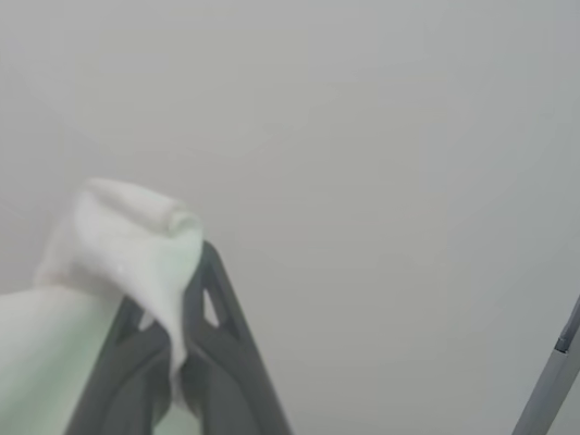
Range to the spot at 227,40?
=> 434 mm
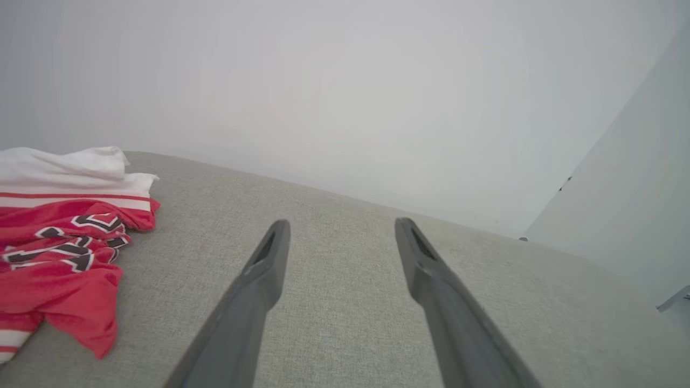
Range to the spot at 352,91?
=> 523 mm
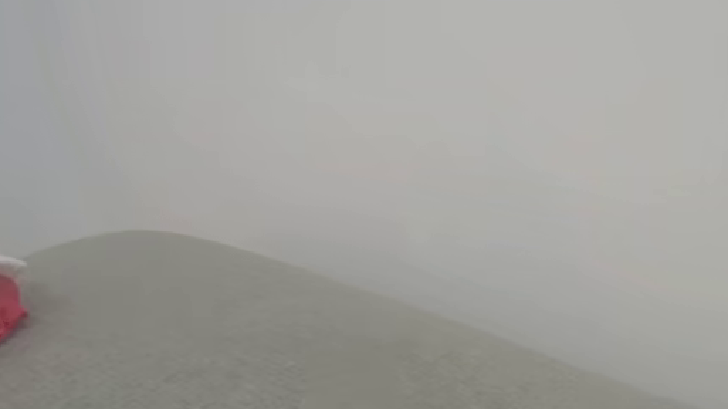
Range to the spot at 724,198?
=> 441 mm
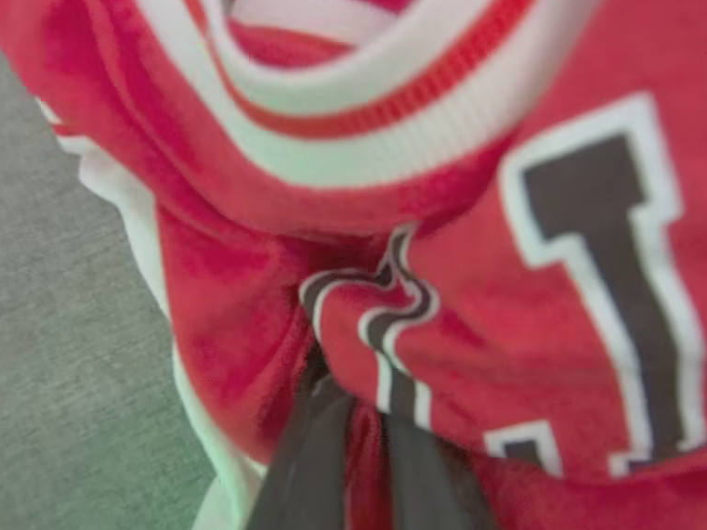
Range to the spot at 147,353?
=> 114 mm
